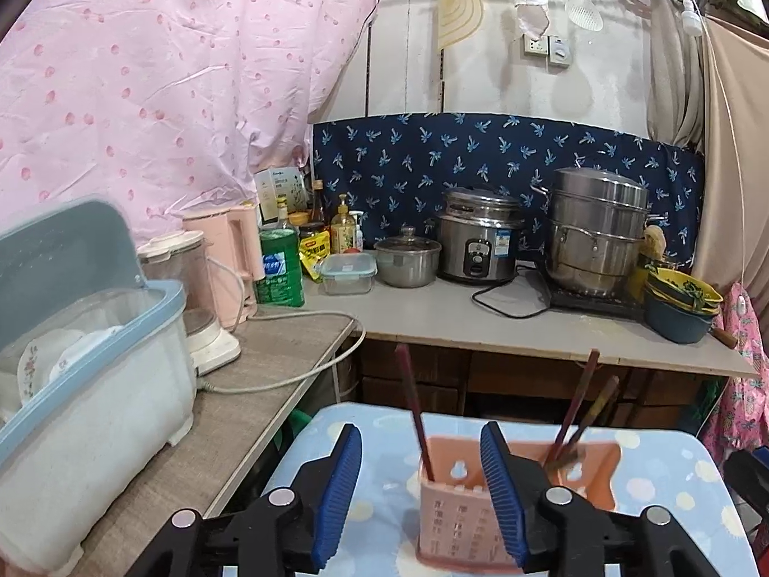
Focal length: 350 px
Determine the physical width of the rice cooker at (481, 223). about 0.227m
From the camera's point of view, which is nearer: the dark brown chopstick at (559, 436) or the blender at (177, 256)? the dark brown chopstick
